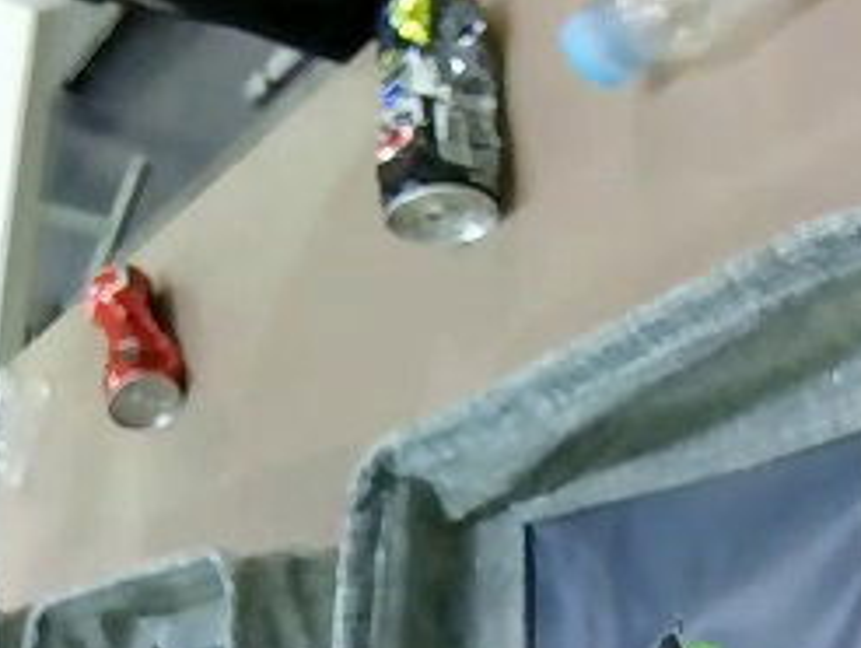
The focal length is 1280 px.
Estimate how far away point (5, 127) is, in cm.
242.1
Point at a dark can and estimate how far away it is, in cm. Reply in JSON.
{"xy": [439, 50], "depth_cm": 57.0}
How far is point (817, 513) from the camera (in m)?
0.369
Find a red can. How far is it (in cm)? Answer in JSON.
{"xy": [141, 348], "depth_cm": 87.0}
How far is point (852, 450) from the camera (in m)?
0.360
